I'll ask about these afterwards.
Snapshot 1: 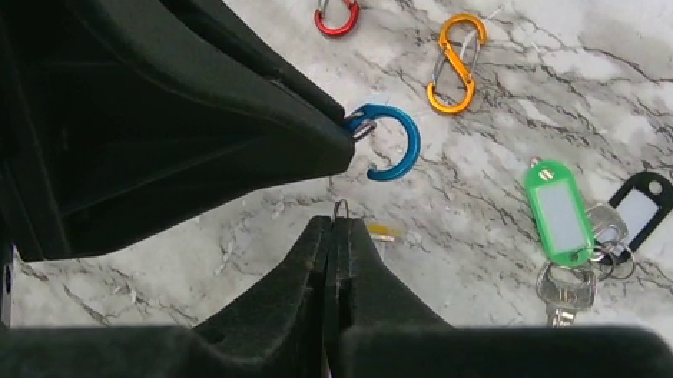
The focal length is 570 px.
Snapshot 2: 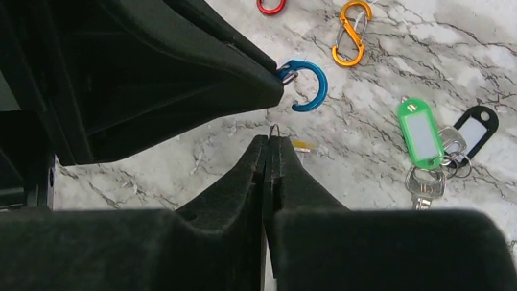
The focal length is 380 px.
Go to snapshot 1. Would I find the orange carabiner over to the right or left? right
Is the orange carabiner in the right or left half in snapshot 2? right
